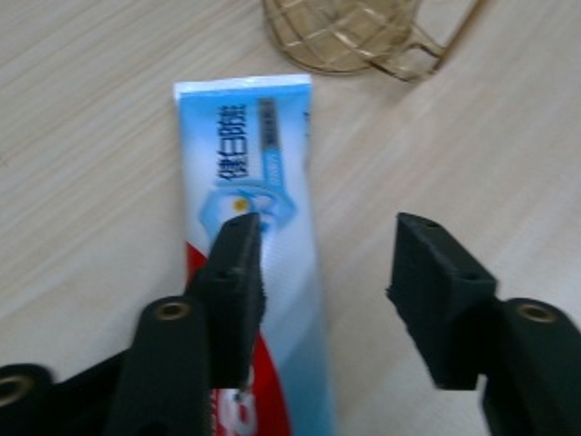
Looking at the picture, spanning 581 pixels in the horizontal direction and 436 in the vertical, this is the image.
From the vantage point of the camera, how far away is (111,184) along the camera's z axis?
16.3 cm

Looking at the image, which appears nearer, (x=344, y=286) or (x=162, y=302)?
(x=162, y=302)

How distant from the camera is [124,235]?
155 millimetres

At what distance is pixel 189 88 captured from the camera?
6.64 inches

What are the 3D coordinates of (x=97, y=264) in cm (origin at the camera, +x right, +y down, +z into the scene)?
(-7.4, 1.8, 15.0)

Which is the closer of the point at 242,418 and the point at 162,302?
the point at 162,302

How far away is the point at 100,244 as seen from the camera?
154 mm

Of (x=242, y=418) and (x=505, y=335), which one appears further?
(x=242, y=418)

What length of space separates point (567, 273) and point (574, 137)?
0.07 metres

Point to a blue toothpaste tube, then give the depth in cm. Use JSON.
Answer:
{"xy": [260, 182], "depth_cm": 14.4}

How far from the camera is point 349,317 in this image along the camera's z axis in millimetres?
142

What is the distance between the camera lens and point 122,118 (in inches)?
6.92

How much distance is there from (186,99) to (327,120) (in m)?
0.06

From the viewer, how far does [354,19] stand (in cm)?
15.8

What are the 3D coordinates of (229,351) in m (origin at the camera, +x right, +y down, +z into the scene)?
(-0.011, 0.025, 0.074)

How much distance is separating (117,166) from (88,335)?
6.9 cm

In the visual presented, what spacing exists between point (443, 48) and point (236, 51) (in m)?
0.10

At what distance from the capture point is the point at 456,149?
0.553 feet
